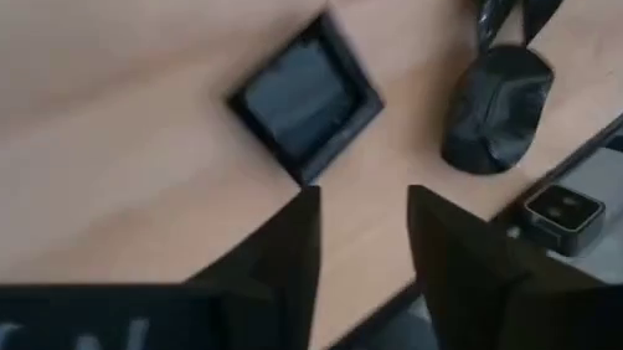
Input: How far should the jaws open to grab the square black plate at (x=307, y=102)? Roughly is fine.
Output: 6 cm
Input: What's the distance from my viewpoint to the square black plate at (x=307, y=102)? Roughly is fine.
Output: 19 cm
